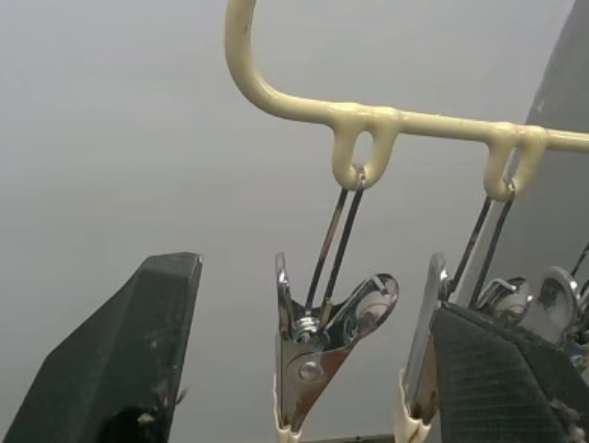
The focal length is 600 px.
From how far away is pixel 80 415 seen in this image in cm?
6.1

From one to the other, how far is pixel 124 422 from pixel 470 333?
5.6cm

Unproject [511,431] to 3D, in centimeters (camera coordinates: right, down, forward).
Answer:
(2.8, 2.7, 7.4)

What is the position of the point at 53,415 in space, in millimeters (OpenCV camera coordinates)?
(-27, 22, 63)

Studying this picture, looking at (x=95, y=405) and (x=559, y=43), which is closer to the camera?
(x=95, y=405)

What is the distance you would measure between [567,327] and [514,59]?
65.8 cm

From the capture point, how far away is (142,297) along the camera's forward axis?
0.079m

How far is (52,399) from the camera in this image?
66 millimetres

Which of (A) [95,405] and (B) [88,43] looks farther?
(B) [88,43]

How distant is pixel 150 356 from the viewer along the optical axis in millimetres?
69

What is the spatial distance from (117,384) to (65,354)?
13 mm

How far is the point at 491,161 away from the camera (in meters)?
0.180

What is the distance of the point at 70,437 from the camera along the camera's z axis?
59mm

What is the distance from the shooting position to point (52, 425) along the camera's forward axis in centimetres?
6.2

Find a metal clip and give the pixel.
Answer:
[314,356]

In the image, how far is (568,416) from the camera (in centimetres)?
6.8

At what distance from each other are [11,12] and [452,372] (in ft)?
1.999
